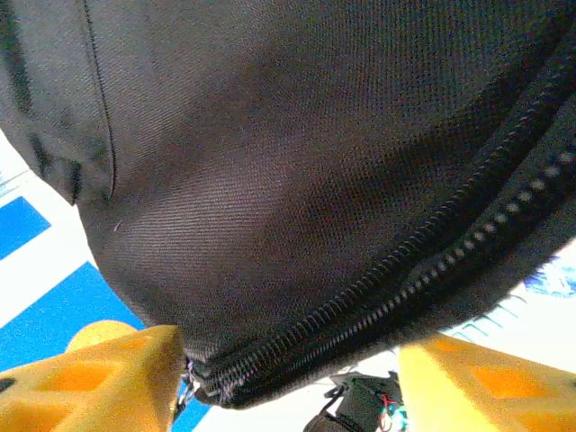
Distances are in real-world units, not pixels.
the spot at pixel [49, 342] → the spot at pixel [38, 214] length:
274 mm
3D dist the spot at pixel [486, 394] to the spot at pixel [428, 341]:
19 mm
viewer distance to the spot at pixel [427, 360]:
75 mm
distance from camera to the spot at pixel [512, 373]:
69 mm
